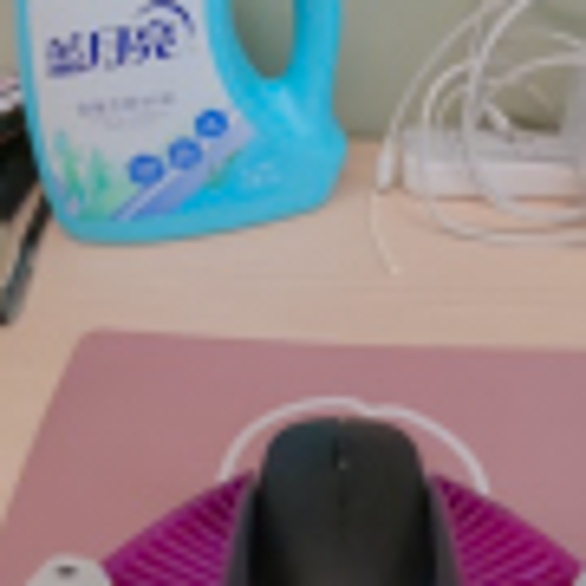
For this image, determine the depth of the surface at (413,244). About 312 millimetres
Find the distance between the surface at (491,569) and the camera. About 105 millimetres
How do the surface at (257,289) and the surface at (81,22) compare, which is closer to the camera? The surface at (81,22)
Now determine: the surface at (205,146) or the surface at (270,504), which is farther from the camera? The surface at (205,146)
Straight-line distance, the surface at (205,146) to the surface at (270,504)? About 201 millimetres
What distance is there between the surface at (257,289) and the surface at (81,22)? About 161 millimetres
